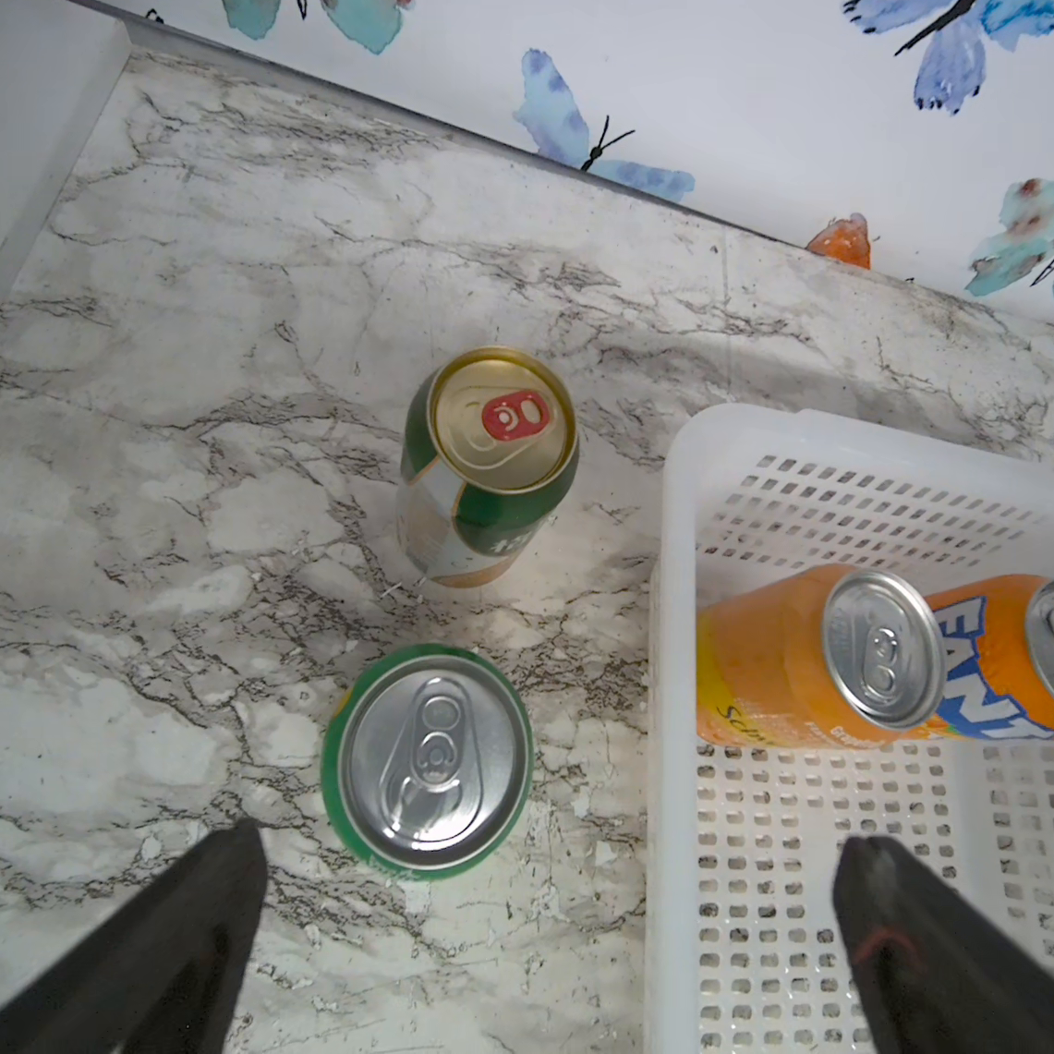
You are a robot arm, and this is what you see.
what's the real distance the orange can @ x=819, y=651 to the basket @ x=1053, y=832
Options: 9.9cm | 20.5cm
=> 20.5cm
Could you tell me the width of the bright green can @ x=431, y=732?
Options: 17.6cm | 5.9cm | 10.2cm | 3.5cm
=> 5.9cm
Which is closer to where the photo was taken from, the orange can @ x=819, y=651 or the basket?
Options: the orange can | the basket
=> the orange can
